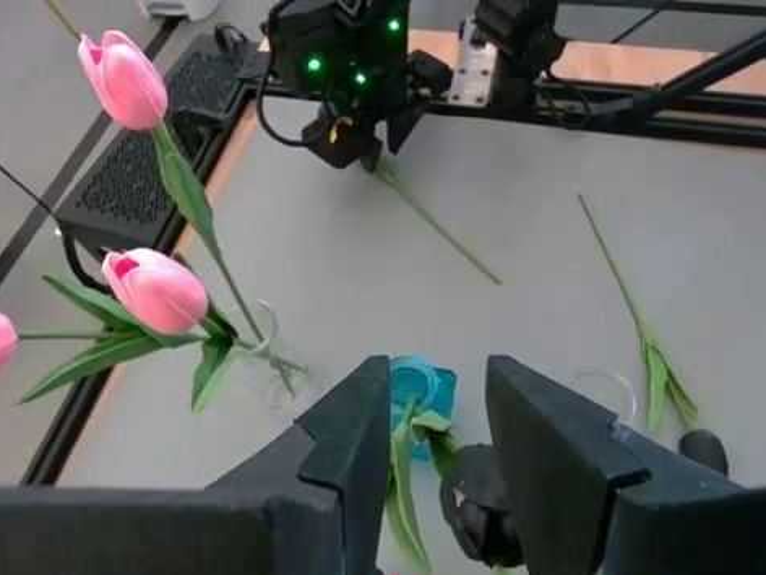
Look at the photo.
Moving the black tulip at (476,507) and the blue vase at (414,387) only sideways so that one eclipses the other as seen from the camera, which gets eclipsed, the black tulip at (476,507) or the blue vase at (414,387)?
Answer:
The blue vase.
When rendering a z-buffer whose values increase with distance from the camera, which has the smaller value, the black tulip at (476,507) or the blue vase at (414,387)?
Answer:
The black tulip.
